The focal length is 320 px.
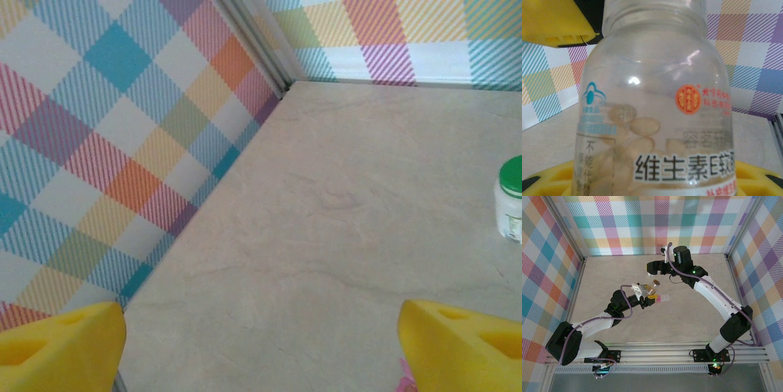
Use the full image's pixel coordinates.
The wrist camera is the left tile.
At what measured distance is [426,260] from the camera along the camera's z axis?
389mm

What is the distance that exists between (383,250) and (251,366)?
0.24 meters

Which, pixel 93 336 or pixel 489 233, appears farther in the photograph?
pixel 489 233

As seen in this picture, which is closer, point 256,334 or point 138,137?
point 256,334

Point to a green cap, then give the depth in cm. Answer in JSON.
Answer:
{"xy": [513, 174], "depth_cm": 28.7}

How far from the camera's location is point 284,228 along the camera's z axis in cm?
53.9

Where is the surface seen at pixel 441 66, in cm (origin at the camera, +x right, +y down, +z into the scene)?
(28.5, -20.2, 49.1)

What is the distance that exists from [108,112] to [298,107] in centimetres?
38.3

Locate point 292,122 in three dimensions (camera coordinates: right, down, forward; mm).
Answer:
(75, -157, 679)

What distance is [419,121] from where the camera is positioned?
1.646 ft

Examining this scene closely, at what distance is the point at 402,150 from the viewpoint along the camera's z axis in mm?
492

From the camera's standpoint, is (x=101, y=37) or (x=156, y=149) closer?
(x=101, y=37)

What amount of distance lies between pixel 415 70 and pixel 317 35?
0.635 ft

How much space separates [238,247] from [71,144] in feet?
1.16

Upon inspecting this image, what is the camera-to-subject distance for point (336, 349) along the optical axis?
39.3cm

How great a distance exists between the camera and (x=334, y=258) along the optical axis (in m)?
0.46

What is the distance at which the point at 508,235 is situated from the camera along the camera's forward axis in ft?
1.13

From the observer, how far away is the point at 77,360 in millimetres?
70
